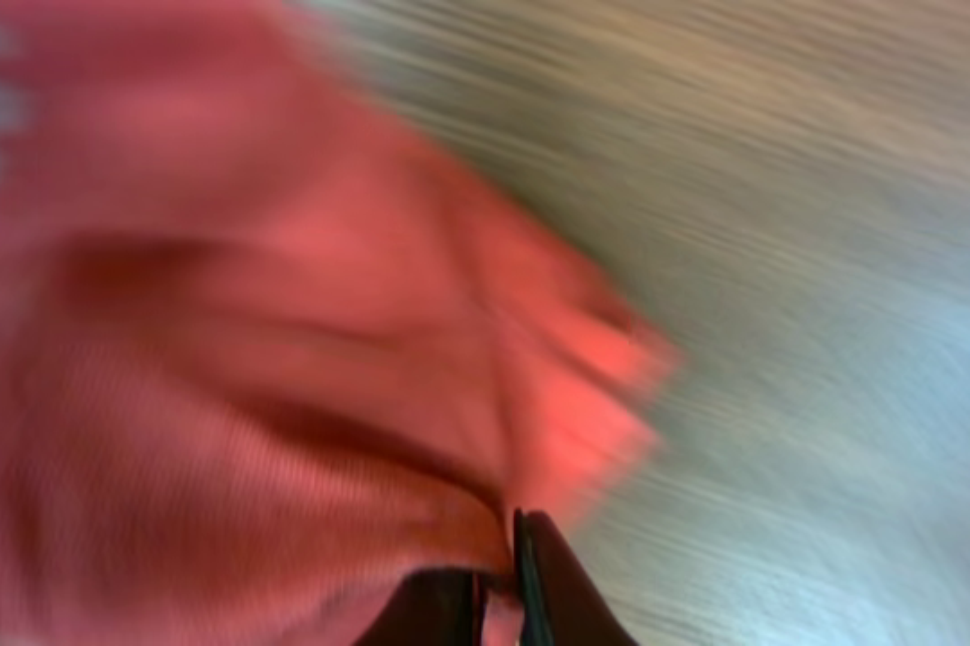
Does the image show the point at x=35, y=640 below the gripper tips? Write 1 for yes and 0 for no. 1
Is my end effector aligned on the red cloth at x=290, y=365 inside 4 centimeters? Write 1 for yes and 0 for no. 0
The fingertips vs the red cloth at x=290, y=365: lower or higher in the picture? lower
